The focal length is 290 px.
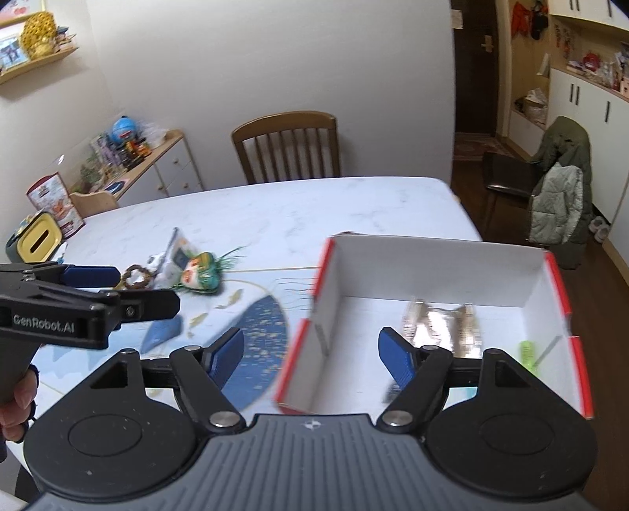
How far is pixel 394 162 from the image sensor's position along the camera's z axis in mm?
1304

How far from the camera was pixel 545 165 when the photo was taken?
106.8cm

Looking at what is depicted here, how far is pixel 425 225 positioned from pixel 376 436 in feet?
1.645

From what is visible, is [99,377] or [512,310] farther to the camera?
[512,310]

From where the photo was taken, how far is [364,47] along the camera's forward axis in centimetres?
94.7

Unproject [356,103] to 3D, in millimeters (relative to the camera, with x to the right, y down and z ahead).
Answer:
(192, -685, 1126)

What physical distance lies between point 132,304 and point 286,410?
0.152 metres

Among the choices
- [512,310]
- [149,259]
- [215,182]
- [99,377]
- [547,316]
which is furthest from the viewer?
[215,182]

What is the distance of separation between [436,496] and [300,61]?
131.0 cm

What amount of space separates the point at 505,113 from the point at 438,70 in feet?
6.329

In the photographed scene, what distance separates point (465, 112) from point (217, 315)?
2.985m

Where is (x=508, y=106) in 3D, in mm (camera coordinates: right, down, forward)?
(1914, -1518, 2096)

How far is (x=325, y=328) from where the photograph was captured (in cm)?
33.9

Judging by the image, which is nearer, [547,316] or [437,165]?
[547,316]

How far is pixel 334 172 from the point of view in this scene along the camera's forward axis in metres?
1.210

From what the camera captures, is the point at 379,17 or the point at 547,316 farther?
the point at 379,17

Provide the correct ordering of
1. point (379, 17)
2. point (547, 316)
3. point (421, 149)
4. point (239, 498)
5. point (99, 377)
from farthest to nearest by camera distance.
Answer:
1. point (421, 149)
2. point (379, 17)
3. point (547, 316)
4. point (99, 377)
5. point (239, 498)

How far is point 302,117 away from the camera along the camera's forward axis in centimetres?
107.8

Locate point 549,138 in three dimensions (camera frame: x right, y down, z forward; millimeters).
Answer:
(1182, -615, 1008)

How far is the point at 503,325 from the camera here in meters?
0.328

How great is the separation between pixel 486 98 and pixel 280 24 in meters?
2.384

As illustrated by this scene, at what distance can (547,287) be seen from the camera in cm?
26.4

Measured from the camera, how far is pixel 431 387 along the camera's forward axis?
2.69 inches
